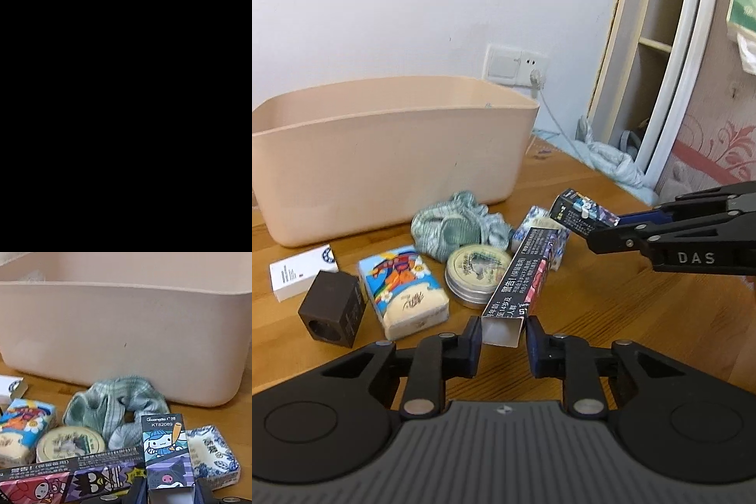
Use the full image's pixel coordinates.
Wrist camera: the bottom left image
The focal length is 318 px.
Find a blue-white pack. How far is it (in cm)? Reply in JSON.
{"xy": [212, 454], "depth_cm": 22.5}
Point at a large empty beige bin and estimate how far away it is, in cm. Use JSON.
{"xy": [128, 319], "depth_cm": 23.7}
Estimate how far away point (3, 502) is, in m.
0.165
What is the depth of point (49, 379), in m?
0.333
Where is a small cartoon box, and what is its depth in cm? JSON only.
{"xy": [168, 458], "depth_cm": 14.4}
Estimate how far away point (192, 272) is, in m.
0.388
